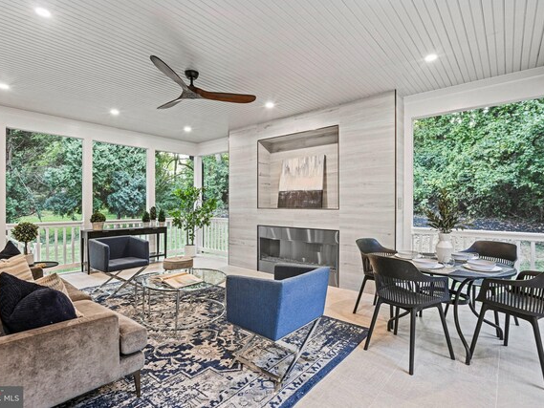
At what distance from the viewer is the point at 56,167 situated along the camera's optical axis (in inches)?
222

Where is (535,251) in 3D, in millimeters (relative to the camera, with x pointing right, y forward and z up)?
(3145, 3614, -571)

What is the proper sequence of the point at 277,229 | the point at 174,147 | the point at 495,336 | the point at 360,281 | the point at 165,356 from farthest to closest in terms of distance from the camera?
the point at 174,147 > the point at 277,229 > the point at 360,281 > the point at 495,336 > the point at 165,356

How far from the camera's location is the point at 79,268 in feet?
17.8

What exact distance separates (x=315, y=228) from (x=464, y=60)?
2833mm

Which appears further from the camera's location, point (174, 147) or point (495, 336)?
point (174, 147)

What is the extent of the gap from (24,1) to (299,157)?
13.2 ft

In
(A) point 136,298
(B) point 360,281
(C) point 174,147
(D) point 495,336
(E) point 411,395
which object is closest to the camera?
(E) point 411,395

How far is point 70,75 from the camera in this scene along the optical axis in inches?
133

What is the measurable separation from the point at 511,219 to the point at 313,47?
3.39 metres

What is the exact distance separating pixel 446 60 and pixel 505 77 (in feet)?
3.17

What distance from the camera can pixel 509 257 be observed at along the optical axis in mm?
3119

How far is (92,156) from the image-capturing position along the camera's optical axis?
5506mm

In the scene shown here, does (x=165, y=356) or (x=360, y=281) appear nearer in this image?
(x=165, y=356)

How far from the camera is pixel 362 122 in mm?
4258

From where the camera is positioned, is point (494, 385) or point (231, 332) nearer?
point (494, 385)

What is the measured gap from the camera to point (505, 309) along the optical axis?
227cm

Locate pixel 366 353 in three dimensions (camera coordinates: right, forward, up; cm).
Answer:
(80, 252, -126)

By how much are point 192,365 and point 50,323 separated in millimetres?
1092

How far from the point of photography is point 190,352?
2.47m

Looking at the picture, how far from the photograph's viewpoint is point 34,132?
16.1 feet

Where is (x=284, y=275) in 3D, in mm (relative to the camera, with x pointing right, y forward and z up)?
(115, 2802, -682)

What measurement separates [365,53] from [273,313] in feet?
8.77
